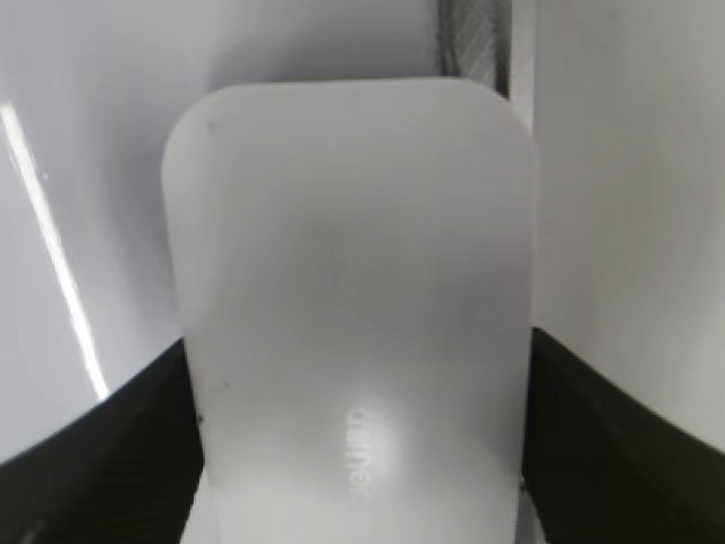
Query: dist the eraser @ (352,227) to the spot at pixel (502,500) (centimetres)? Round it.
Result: 6 cm.
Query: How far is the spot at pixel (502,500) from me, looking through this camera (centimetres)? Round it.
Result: 11 cm.
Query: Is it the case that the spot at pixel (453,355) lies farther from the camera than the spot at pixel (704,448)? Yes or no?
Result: Yes.
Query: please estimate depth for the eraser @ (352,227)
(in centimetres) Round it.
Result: 9 cm.
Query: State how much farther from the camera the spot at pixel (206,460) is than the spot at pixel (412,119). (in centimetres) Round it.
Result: 2 cm.
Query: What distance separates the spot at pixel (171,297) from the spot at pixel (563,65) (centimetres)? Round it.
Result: 11 cm.
